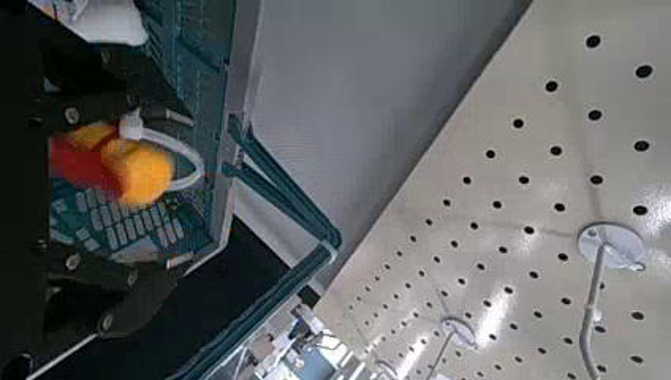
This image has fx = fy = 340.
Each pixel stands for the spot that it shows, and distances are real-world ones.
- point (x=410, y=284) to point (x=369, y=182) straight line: 11.7 cm
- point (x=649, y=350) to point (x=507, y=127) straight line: 18.6 cm
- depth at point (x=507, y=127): 23.0 cm
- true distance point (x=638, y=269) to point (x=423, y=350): 24.5 cm
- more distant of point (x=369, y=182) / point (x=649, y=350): point (x=369, y=182)
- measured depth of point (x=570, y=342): 27.4 cm
